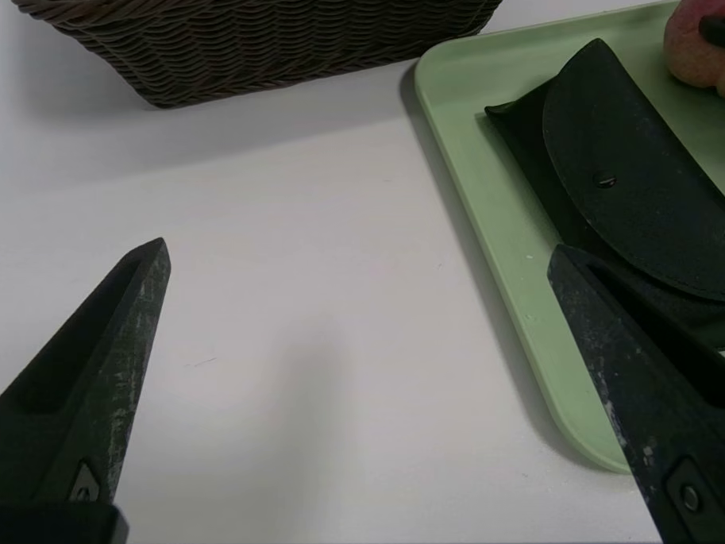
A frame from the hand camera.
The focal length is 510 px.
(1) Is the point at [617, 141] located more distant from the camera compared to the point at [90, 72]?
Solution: No.
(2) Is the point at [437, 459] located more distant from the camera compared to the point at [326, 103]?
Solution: No.
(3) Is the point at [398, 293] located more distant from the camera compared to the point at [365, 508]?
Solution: Yes.
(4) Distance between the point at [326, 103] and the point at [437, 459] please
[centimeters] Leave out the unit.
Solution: 22
